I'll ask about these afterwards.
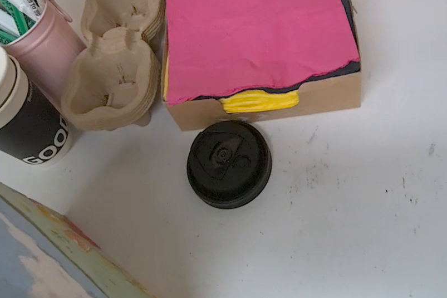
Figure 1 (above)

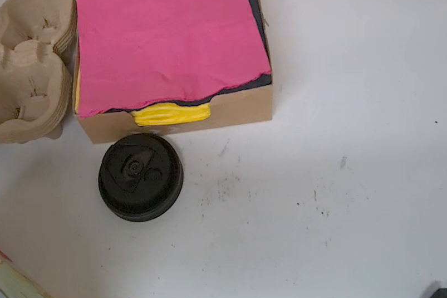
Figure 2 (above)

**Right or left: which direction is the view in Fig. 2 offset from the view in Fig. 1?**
Right.

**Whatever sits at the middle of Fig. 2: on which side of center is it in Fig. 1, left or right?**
Right.

